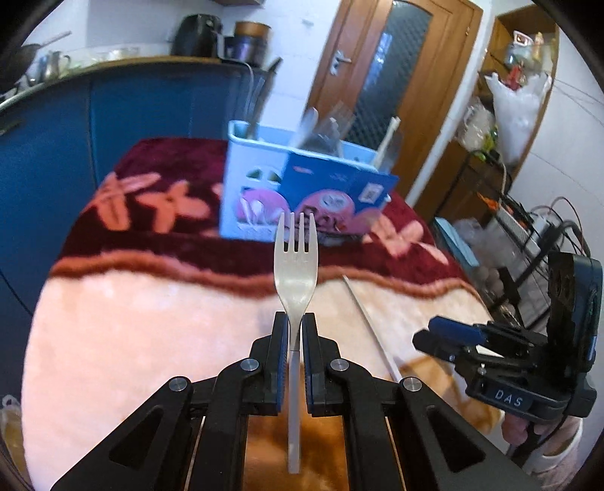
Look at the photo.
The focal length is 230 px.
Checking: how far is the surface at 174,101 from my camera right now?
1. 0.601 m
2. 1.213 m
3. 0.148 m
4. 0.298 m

1.

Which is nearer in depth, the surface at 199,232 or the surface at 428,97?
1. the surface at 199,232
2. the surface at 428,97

1.

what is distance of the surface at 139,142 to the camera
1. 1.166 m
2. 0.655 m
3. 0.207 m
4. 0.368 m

4.

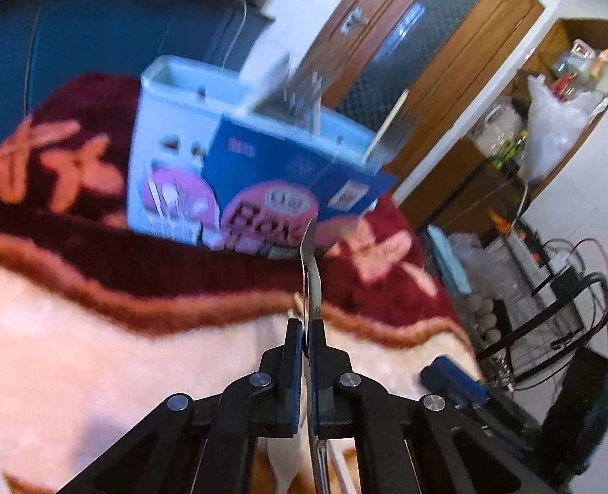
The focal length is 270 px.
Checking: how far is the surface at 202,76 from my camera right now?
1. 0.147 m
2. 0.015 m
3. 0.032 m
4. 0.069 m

1.

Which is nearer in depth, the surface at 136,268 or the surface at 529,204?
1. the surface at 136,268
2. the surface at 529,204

1.

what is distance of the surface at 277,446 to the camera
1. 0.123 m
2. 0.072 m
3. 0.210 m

1.

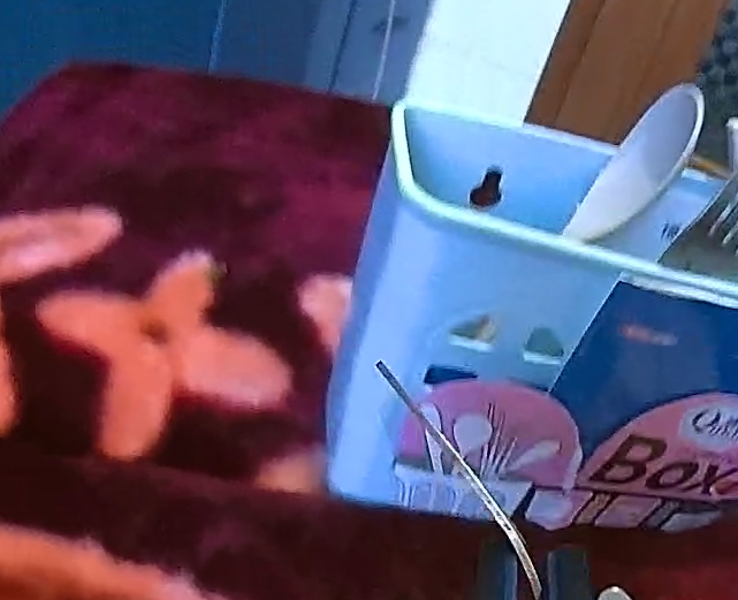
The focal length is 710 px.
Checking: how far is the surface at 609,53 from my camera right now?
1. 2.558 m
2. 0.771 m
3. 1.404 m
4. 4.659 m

3.

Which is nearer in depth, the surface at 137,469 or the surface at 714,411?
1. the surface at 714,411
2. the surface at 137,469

1.

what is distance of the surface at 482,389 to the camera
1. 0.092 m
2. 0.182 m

2.

